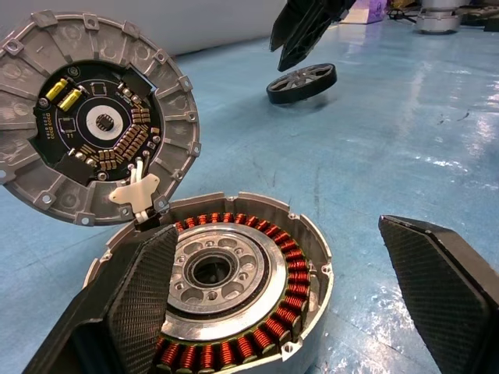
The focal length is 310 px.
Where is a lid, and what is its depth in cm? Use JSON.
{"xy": [99, 124], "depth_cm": 13.5}
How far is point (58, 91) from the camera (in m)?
0.12
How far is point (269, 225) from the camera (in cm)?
14.7
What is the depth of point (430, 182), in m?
0.22
